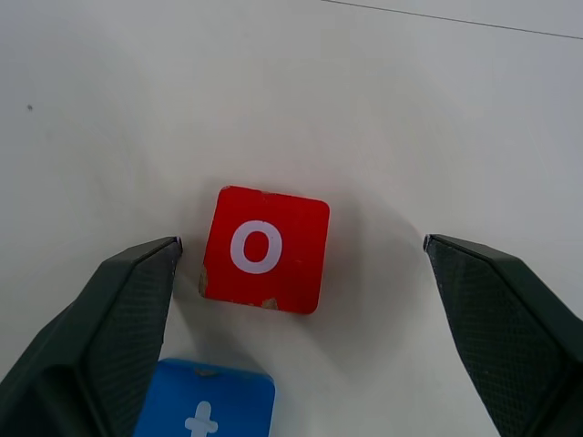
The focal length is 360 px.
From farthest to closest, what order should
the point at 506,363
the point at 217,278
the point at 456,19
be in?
the point at 456,19, the point at 217,278, the point at 506,363

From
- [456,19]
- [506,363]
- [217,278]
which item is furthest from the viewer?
[456,19]

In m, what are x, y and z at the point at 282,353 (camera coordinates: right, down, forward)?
(-0.001, 0.040, 0.105)

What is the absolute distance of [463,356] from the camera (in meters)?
0.083

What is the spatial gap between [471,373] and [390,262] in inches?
1.56

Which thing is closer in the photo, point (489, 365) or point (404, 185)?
point (489, 365)

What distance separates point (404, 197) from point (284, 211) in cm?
4.2

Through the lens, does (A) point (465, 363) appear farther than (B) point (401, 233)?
No

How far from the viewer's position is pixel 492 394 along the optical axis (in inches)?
2.82

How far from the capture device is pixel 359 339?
10.6 centimetres

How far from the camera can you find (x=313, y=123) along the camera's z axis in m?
0.124

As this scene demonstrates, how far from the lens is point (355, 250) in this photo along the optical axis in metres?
0.113

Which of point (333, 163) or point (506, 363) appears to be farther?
point (333, 163)

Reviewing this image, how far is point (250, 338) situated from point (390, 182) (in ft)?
0.218

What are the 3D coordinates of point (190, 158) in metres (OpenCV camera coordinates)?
(-0.032, -0.020, 0.118)

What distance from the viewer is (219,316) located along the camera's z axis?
0.352ft

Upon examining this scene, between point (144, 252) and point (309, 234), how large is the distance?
0.044 m

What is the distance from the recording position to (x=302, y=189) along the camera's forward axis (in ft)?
0.384

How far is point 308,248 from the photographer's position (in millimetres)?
100

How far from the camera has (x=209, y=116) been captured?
0.123m

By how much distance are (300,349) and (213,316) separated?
0.027 metres

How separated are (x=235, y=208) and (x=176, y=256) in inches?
0.82

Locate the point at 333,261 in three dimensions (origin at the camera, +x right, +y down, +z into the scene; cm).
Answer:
(1.5, 1.4, 11.2)
